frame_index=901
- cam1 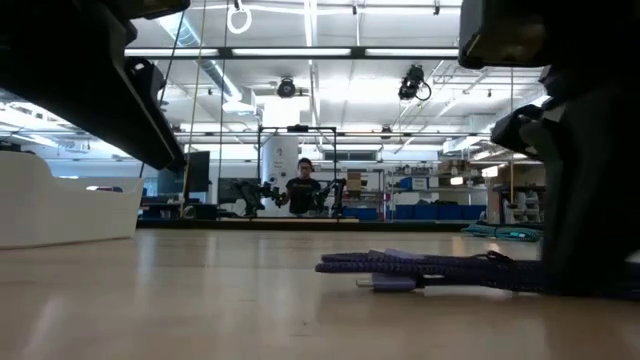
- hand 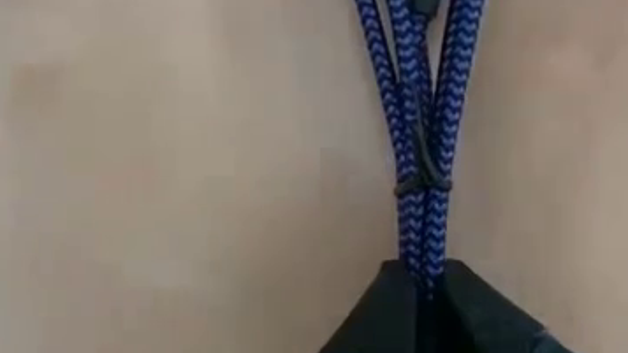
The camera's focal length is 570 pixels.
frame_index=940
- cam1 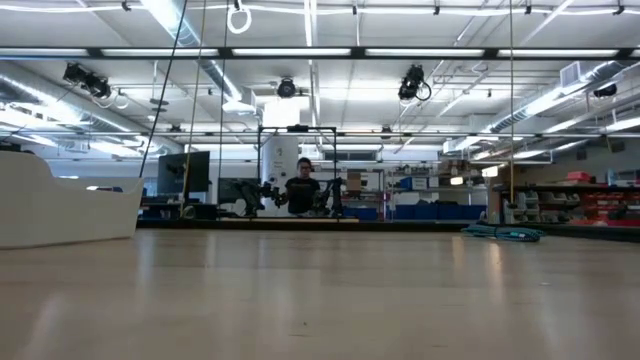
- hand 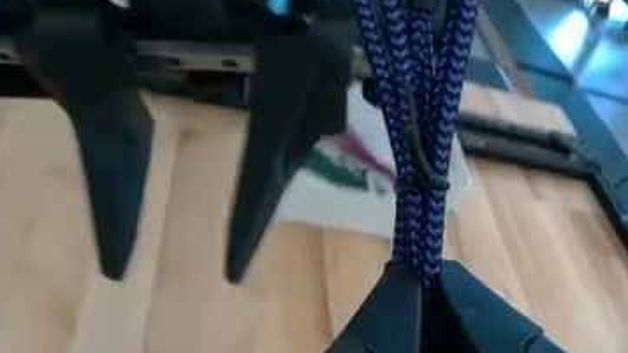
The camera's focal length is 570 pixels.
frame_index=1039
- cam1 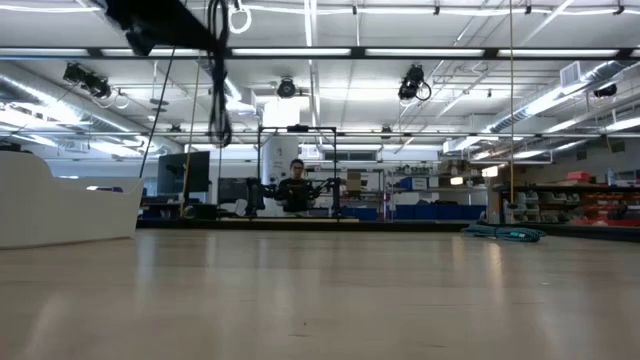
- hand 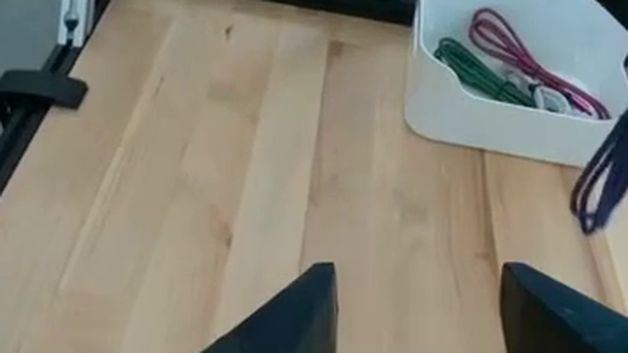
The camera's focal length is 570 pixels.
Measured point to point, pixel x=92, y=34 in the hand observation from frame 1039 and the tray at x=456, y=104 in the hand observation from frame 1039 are 30.3 cm apart.
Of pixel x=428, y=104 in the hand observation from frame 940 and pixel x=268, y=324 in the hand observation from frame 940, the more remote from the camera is pixel x=268, y=324 in the hand observation from frame 940.
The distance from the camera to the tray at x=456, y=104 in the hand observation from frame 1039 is 42.6 cm.
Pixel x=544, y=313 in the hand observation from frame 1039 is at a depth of 8.2 cm.
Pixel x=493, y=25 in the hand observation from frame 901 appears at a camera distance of 11.2 cm.
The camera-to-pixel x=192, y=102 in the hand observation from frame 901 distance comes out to 11.6 cm.
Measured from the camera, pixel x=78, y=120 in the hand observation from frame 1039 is 43.2 cm away.
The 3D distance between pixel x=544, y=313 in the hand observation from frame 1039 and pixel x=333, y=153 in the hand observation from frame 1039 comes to 36.1 cm.
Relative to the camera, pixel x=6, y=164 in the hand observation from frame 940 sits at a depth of 48.2 cm.
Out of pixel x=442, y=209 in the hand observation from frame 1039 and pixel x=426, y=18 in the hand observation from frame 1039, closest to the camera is pixel x=442, y=209 in the hand observation from frame 1039.
